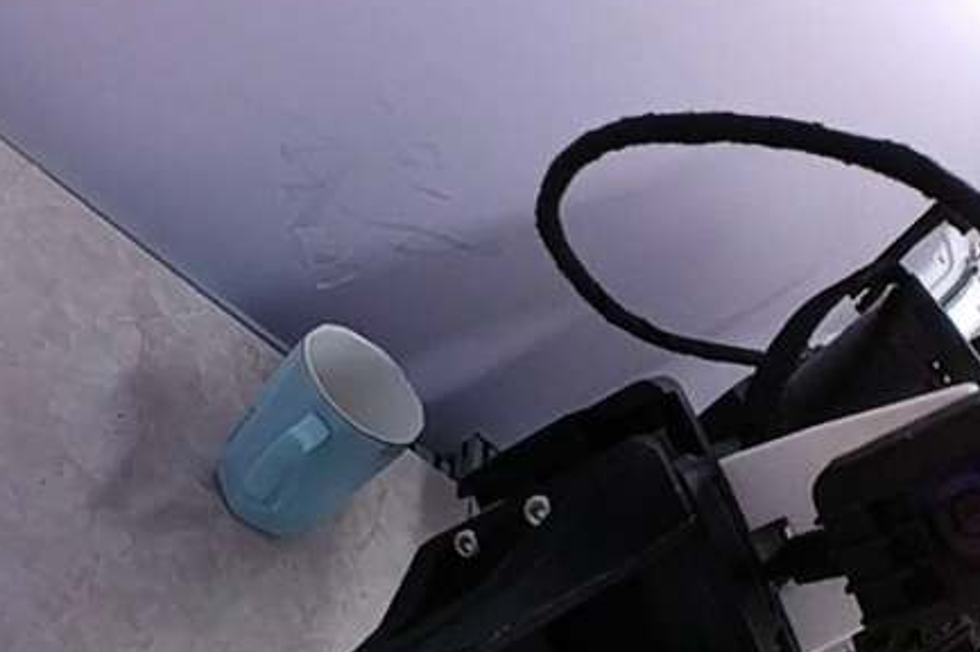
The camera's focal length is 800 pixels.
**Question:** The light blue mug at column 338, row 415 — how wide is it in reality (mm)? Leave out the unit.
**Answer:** 72

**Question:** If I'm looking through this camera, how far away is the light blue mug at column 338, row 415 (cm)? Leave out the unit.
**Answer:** 39.6

